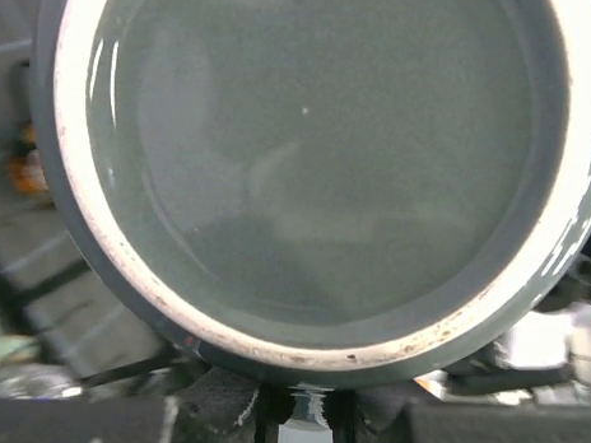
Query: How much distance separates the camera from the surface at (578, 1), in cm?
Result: 6.3 cm.
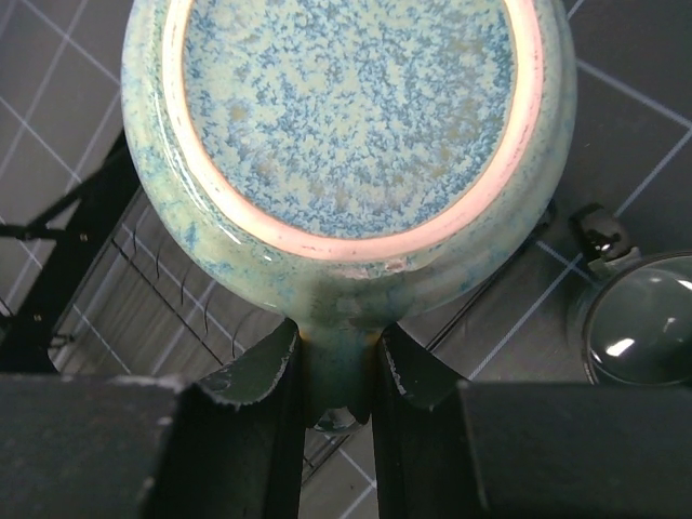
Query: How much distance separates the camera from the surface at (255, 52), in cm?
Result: 7.7 cm.
